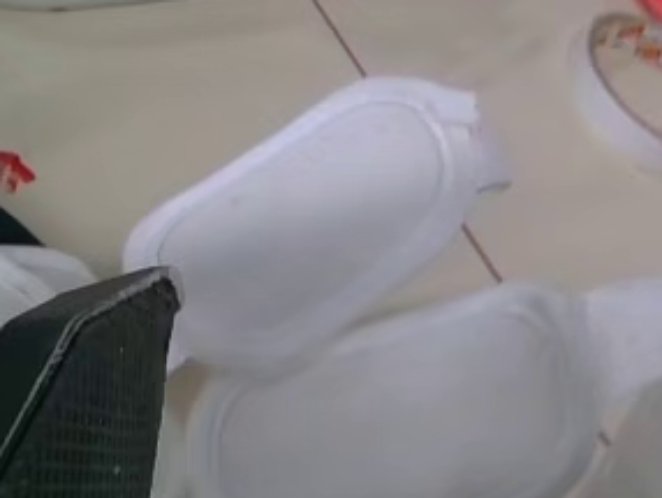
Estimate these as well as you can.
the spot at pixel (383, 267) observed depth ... 18.1 cm.
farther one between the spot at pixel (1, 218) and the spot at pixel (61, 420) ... The spot at pixel (1, 218).
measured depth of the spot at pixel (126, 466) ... 8.9 cm.
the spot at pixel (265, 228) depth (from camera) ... 18.2 cm.
